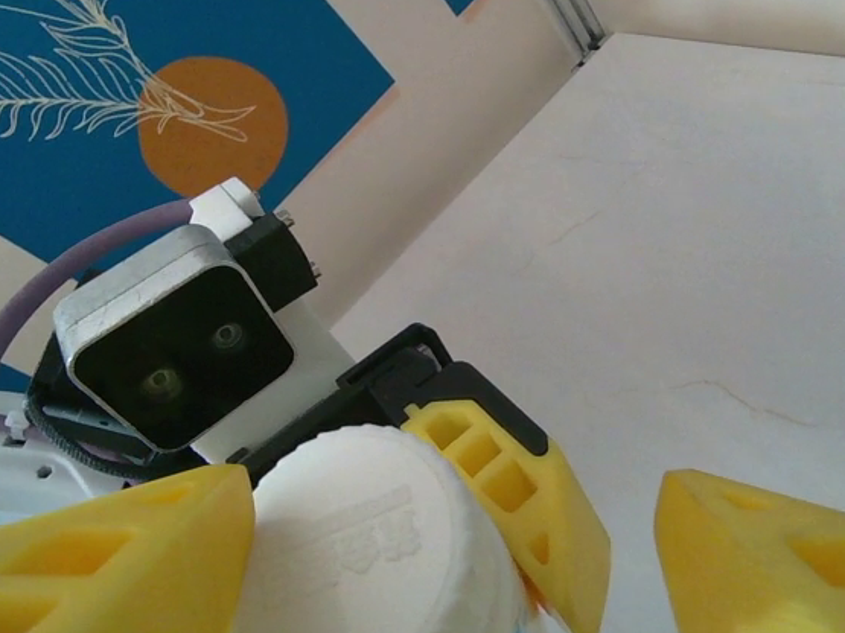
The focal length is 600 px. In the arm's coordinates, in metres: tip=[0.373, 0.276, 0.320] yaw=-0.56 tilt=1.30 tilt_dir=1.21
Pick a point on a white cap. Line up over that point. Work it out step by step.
White cap: pixel (376, 554)
Where the gripper would land: (454, 495)
Gap right in the picture ~ -0.006 m
Gap up in the picture ~ -0.011 m
Picture right, in the arm's axes = (cos(yaw), sin(yaw)) = (cos(-0.56), sin(-0.56)) = (0.847, -0.531)
Picture up, in the arm's axes = (-sin(yaw), cos(yaw)) = (0.531, 0.847)
Move = gap right * picture right + gap up * picture up = -0.006 * (0.847, -0.531) + (-0.011) * (0.531, 0.847) = (-0.011, -0.006) m
New position = tip + move = (0.373, 0.276) + (-0.011, -0.006) = (0.362, 0.270) m
Length of the move = sqrt((-0.011)**2 + (-0.006)**2) = 0.013 m
Lined up to begin with (within 0.02 m)? 0.013 < 0.02, so yes
